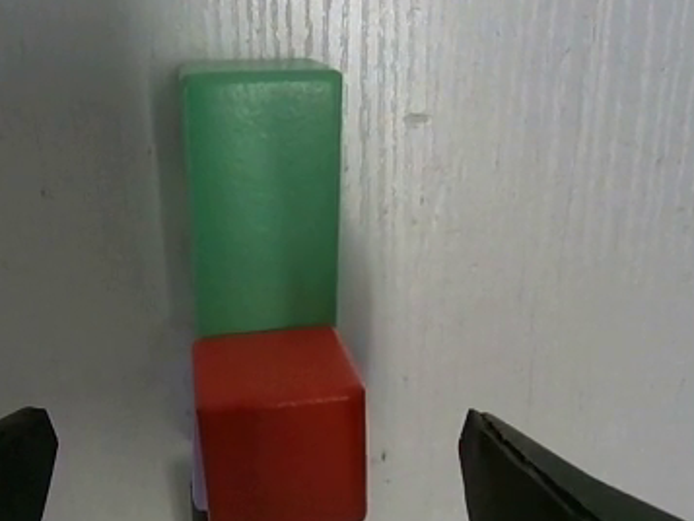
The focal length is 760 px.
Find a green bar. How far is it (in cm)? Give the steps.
Position in the image: (259, 117)
Edges: (260, 63), (273, 329)
Span in pixels = √((273 − 260)² + (329 − 63)²) = 266 px
True span ≈ 5.2 cm
Depth = focal length × true span / span in pixels = 760 × 5.2 / 266 = 14.9 cm
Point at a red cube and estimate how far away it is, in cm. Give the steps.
Position in the image: (280, 393)
Edges: (200, 441), (365, 424)
Span in pixels = √((365 − 200)² + (441 − 424)²) = 166 px
True span ≈ 2.9 cm
Depth = focal length × true span / span in pixels = 760 × 2.9 / 166 = 13.3 cm
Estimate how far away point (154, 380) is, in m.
0.190
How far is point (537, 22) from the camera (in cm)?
16.7
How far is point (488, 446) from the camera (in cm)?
13.2
